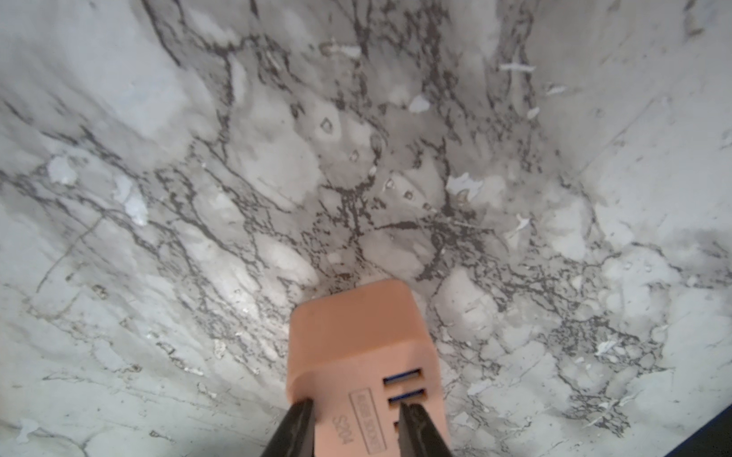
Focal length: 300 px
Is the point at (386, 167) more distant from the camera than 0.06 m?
Yep
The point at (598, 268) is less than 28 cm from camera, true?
Yep
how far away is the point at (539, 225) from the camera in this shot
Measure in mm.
The depth is 116 mm.
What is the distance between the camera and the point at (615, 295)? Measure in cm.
I'd say 13.8 cm.
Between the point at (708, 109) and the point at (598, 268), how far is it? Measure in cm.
6.1 cm or so.
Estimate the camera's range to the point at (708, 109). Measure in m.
0.109 m.
